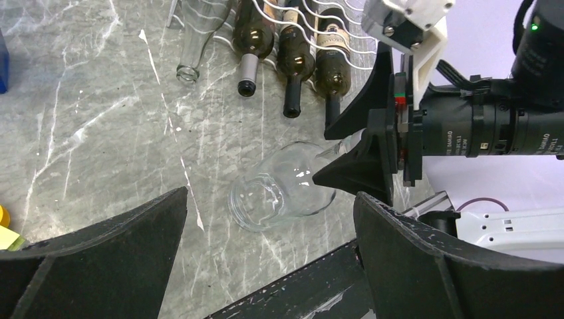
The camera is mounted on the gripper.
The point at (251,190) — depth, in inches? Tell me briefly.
17.8 inches or so.

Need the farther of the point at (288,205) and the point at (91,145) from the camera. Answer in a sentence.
That would be the point at (288,205).

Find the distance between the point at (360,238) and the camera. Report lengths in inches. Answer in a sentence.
It's about 5.3 inches away.

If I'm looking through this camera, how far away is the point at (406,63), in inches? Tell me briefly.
Maybe 7.4 inches.

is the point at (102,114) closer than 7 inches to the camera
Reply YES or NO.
NO

